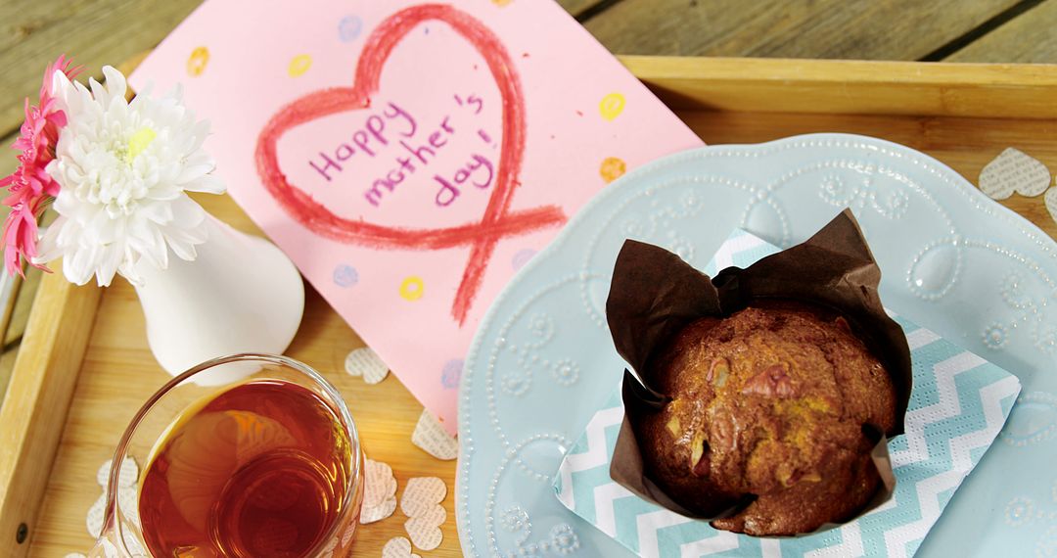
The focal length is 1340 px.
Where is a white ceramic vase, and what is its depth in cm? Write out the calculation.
Pixel: (222, 301)
Endpoints: (148, 323), (300, 277)
Size in pixels = √((300 − 148)² + (323 − 277)²) = 159 px
True size ≈ 5.7 cm
Depth = focal length × true size ÷ size in pixels = 1340 × 5.7 ÷ 159 = 48.0 cm
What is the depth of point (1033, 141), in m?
0.491
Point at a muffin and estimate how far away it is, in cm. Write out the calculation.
Pixel: (767, 419)
Endpoints: (634, 434), (895, 403)
Size in pixels = √((895 − 634)² + (434 − 403)²) = 263 px
True size ≈ 7.8 cm
Depth = focal length × true size ÷ size in pixels = 1340 × 7.8 ÷ 263 = 39.7 cm
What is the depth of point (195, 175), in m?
0.420
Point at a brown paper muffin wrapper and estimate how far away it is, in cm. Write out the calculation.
Pixel: (695, 295)
Endpoints: (619, 352), (879, 302)
Size in pixels = √((879 − 619)² + (352 − 302)²) = 265 px
True size ≈ 8.3 cm
Depth = focal length × true size ÷ size in pixels = 1340 × 8.3 ÷ 265 = 42.0 cm
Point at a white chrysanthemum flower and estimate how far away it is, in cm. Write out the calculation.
Pixel: (124, 181)
Endpoints: (106, 284), (122, 75)
Size in pixels = √((122 − 106)² + (284 − 75)²) = 210 px
True size ≈ 6.5 cm
Depth = focal length × true size ÷ size in pixels = 1340 × 6.5 ÷ 210 = 41.5 cm
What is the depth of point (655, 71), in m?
0.503
